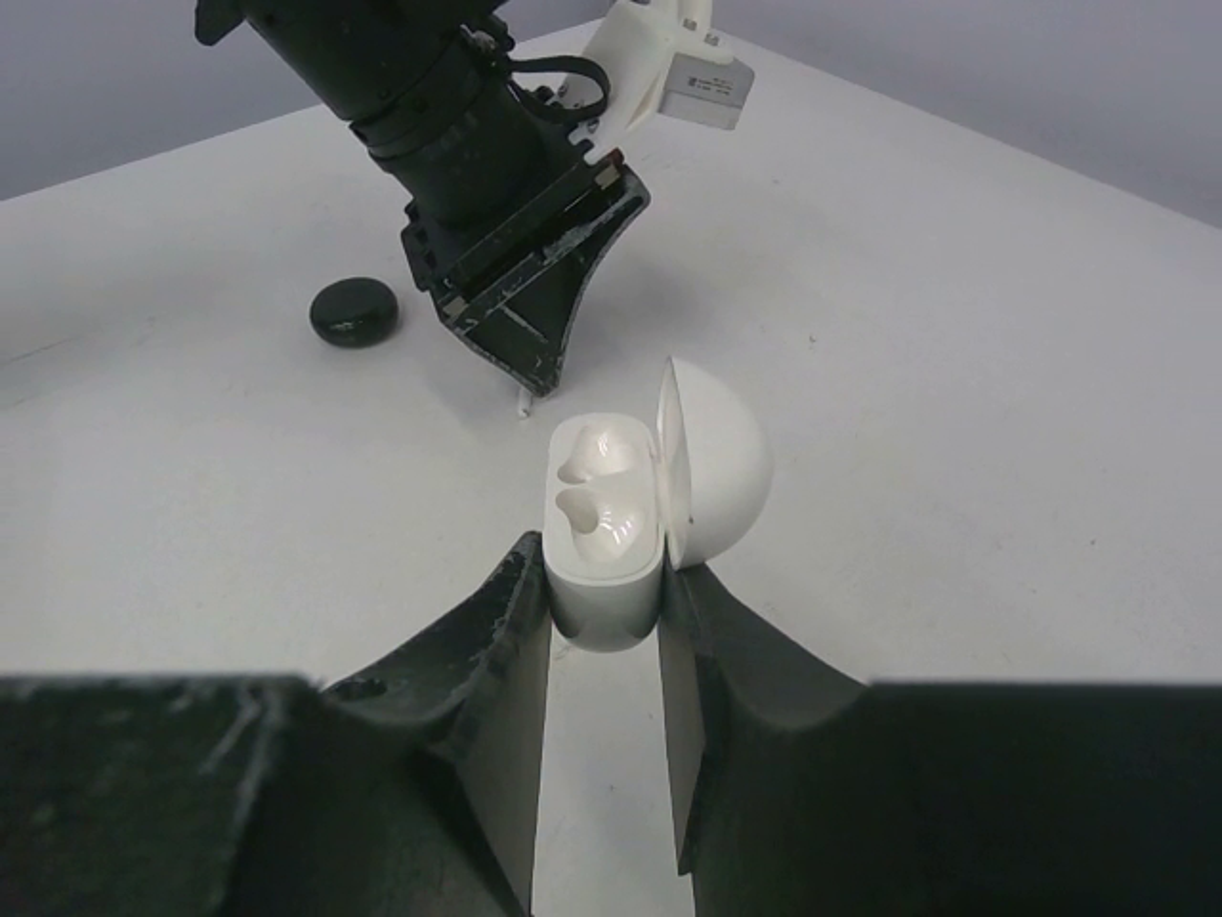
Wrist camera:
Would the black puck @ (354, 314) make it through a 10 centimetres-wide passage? Yes
